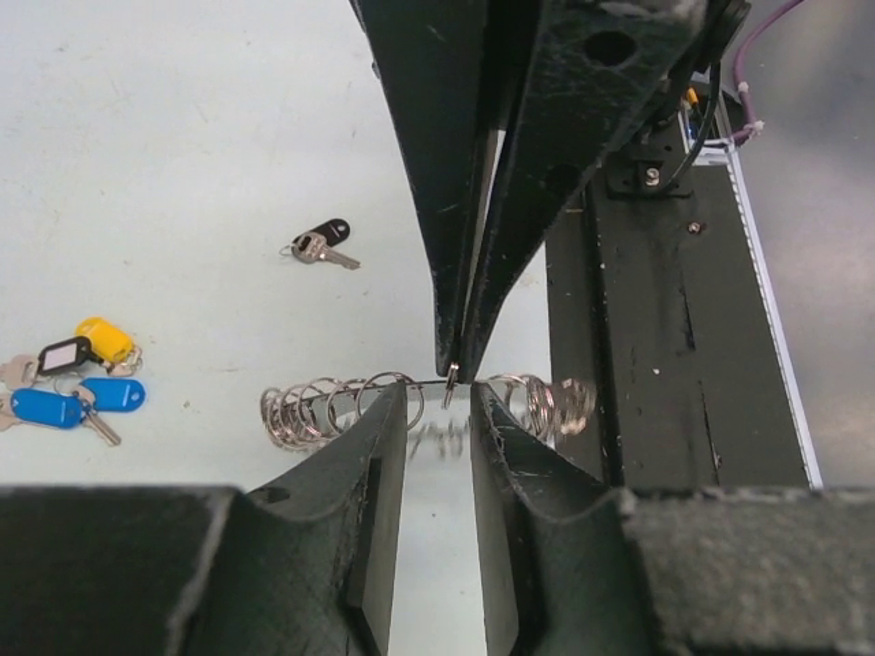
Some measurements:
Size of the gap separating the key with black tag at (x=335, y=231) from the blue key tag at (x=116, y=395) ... 13 cm
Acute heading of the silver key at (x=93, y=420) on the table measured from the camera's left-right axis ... 51 deg
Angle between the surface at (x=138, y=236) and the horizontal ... 0 deg
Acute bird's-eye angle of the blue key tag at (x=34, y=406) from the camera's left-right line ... 11 deg
